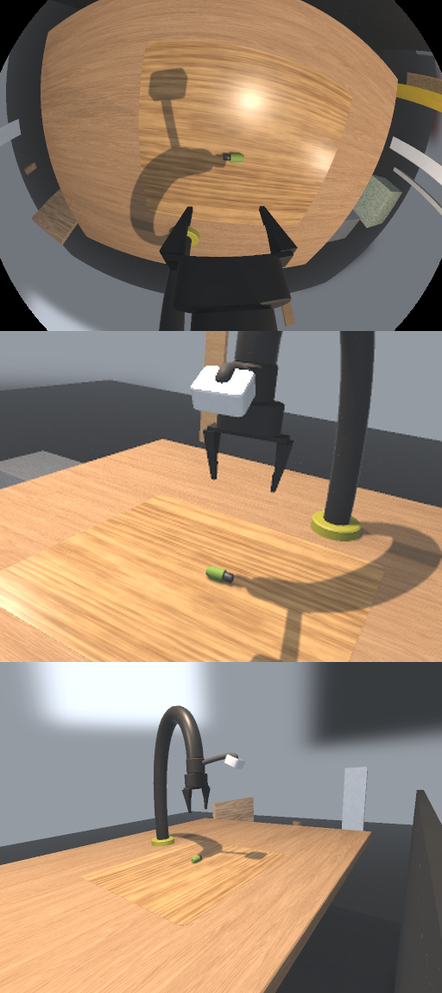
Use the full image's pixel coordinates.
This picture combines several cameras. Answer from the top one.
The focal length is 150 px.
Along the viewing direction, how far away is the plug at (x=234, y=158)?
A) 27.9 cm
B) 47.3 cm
A
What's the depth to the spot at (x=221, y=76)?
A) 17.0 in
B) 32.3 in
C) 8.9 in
C
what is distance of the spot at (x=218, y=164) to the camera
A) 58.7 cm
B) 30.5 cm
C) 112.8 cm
B
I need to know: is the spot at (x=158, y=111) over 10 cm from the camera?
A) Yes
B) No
A
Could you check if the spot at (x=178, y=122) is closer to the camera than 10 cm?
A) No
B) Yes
A
